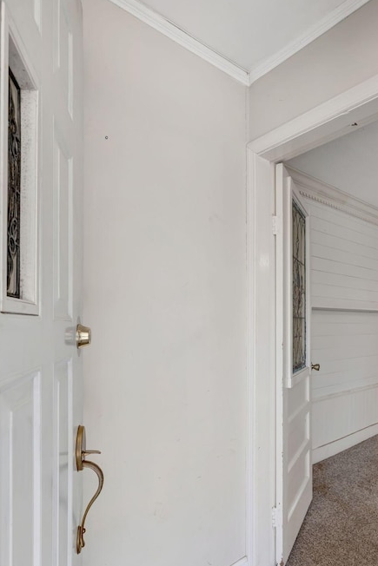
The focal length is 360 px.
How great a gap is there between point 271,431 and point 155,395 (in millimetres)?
709

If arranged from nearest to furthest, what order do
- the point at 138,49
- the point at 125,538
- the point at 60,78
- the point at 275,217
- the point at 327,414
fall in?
the point at 60,78, the point at 125,538, the point at 138,49, the point at 275,217, the point at 327,414

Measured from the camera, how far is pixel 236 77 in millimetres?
1905

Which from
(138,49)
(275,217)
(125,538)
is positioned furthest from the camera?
(275,217)

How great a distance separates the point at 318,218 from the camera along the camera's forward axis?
3.36 meters

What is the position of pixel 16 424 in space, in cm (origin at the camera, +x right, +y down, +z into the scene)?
(-23, 19, 47)

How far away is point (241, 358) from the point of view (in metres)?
1.77

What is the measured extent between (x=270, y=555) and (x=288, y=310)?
1.27m

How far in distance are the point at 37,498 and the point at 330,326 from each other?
11.0 feet

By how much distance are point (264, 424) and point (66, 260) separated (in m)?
1.36

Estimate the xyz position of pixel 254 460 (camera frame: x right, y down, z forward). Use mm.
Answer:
(330, 900, 1693)

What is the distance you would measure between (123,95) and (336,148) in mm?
1799

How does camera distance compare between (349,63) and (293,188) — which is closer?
(349,63)

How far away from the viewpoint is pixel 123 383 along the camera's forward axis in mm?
1371

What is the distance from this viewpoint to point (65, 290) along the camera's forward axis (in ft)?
2.72

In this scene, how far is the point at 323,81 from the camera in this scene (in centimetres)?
158

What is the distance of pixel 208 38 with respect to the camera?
1.74 meters

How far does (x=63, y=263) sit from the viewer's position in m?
0.81

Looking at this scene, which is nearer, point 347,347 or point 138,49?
point 138,49

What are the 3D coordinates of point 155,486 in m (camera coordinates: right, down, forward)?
(-0.14, 0.85, 1.40)

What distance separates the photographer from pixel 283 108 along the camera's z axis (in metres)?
1.75

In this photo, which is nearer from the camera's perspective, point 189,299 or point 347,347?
point 189,299

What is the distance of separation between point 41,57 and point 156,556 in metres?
1.66
